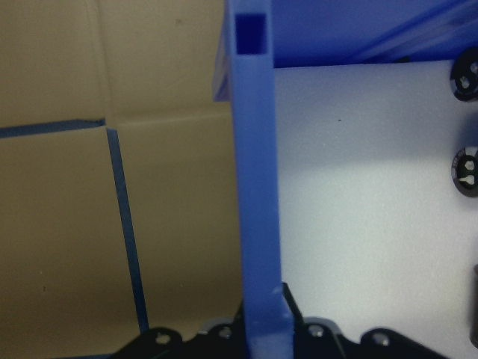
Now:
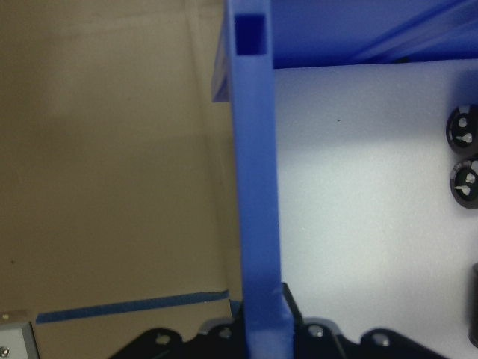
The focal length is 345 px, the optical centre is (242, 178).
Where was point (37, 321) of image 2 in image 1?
out of view
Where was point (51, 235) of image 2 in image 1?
out of view
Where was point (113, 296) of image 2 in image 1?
out of view
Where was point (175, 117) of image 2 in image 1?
out of view
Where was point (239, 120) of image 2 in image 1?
moved
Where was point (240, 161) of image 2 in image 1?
moved
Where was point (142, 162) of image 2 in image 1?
out of view
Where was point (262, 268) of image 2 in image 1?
moved
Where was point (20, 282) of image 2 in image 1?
out of view
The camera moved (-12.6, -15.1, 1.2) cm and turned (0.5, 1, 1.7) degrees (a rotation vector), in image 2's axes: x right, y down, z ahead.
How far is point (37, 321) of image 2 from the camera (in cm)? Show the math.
In image 1: out of view, so can't triangulate
Estimated depth ≈ 31.7 cm
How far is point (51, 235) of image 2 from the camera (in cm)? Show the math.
In image 1: out of view, so can't triangulate
Estimated depth ≈ 30.9 cm
